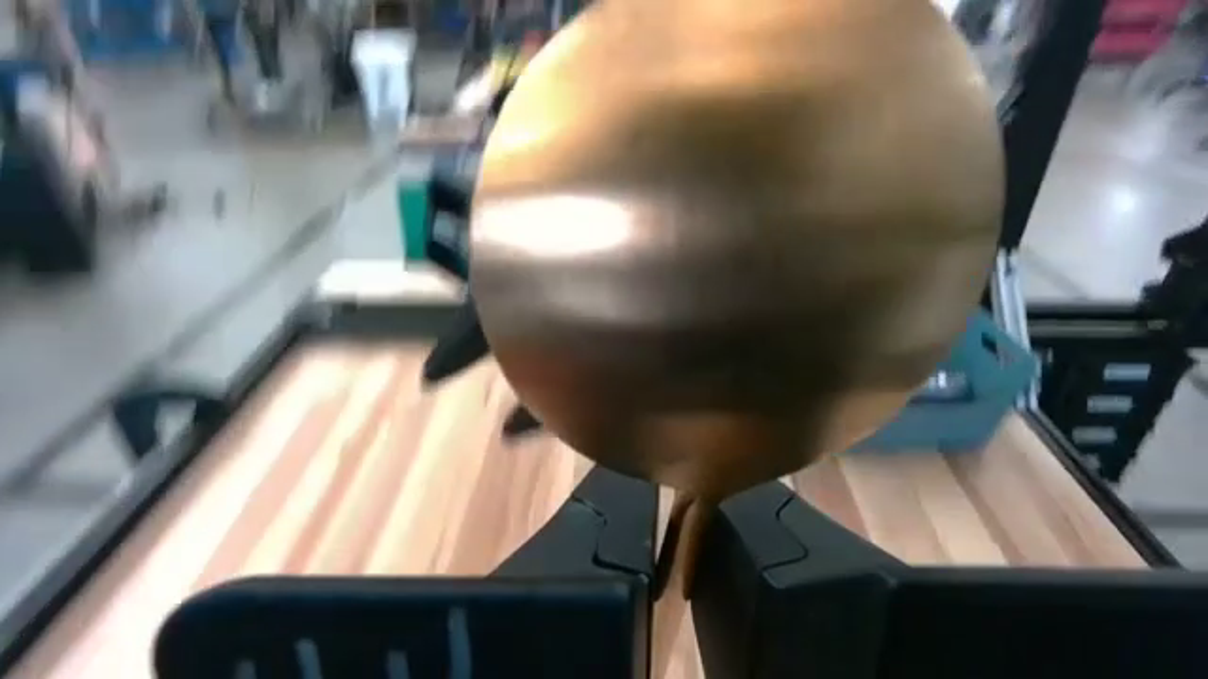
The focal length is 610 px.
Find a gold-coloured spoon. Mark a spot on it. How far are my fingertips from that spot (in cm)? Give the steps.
Where the fingertips would meet: at (664, 451), depth ~ 11.0 cm
Gold-coloured spoon: at (735, 246), depth ~ 6.1 cm
Forward = object depth - fingertip depth = 6.1 - 11.0 = -4.9 cm
Right of the fingertips ~ 0.3 cm
Down from the fingertips ~ -2.9 cm
Total distance = sqrt(forward**2 + right**2 + down**2) = sqrt((-4.9)**2 + 0.3**2 + (-2.9)**2) = 5.7 cm
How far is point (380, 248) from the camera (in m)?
3.055
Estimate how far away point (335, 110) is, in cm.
520.2
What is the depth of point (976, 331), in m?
0.556
